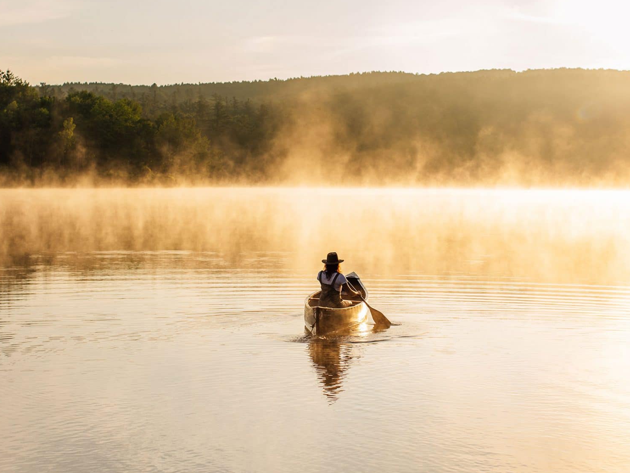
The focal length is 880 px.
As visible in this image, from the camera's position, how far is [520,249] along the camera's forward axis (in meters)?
45.5

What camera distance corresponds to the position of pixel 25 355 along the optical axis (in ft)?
58.5

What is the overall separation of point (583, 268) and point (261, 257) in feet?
46.6

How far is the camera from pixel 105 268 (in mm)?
35097

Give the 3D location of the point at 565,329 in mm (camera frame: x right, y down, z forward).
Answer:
(6251, 2312, 21770)

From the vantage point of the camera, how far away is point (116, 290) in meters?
28.4

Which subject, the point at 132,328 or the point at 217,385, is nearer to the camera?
the point at 217,385

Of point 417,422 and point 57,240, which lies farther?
point 57,240

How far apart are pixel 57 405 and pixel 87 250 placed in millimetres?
30386

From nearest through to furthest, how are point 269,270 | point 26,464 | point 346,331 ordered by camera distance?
1. point 26,464
2. point 346,331
3. point 269,270

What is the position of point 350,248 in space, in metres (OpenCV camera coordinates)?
(1.84, 0.62, 45.19)

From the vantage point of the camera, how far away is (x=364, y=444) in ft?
39.8

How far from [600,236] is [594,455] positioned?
46.7 m

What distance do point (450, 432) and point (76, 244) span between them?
36.9 meters

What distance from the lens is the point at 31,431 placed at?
12.6m

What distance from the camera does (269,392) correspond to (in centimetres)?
1492

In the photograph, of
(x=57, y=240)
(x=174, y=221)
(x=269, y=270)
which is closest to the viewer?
(x=269, y=270)

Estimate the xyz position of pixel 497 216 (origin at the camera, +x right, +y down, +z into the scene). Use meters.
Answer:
(16.59, -1.79, 79.53)

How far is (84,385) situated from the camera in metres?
15.4

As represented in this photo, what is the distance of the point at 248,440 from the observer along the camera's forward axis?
12261 millimetres

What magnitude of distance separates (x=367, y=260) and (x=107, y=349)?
21302 mm

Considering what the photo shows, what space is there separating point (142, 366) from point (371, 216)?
6200cm

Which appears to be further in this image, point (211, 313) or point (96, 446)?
point (211, 313)
